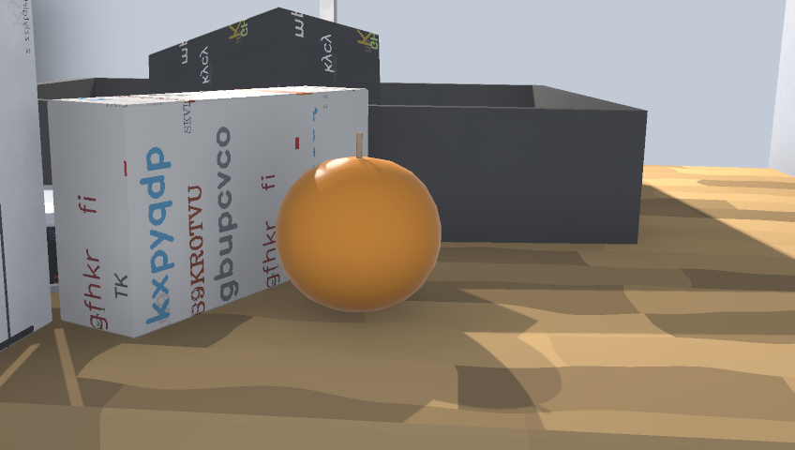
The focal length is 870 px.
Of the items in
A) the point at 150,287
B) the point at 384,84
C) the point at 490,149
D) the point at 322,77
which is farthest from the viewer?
the point at 384,84

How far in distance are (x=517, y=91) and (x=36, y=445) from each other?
22.43 inches

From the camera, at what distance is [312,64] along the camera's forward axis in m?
0.575

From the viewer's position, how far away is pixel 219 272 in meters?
0.355

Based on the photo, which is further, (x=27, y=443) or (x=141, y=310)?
(x=141, y=310)

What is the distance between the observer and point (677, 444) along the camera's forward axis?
0.805 ft

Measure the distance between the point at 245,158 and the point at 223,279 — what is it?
0.051m

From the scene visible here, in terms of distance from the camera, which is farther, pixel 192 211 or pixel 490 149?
pixel 490 149

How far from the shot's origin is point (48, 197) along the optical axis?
40.4 centimetres

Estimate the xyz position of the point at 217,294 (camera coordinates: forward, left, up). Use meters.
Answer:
(0.355, 0.074, -0.029)

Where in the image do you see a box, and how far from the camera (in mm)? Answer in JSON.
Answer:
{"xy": [271, 57], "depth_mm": 559}

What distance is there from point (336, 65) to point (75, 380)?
356mm

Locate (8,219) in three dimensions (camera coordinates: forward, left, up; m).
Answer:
(0.303, 0.136, 0.002)

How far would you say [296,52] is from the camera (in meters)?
0.566

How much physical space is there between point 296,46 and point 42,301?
0.945 feet

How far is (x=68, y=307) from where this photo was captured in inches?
13.10

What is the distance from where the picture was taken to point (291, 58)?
1.843 feet

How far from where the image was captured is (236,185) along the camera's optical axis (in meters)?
0.358
